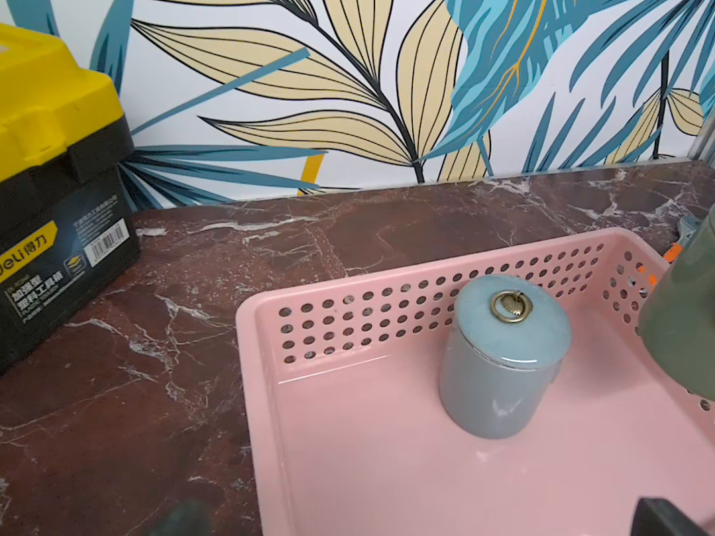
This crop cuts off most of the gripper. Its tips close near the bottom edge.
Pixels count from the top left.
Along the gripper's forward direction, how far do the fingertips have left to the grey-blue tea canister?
6.6 inches

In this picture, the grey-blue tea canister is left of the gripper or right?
right

